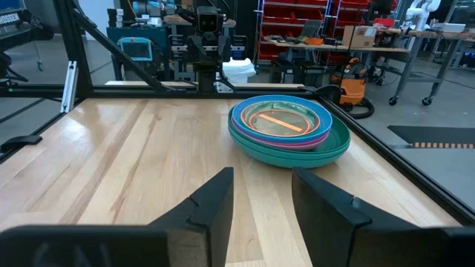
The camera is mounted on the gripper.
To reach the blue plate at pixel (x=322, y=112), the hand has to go right.
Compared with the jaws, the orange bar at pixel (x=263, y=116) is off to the right.
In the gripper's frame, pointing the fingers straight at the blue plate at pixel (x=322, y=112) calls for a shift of 16.0 cm right and 7.4 cm down.
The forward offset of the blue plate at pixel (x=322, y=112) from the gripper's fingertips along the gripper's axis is 38.4 cm.
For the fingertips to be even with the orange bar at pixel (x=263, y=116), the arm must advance 40.1 cm.
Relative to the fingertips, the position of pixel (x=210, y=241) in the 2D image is lower.
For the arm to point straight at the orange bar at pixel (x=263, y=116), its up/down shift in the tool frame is 8.7 cm down.
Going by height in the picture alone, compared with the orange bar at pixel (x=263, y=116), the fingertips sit lower.
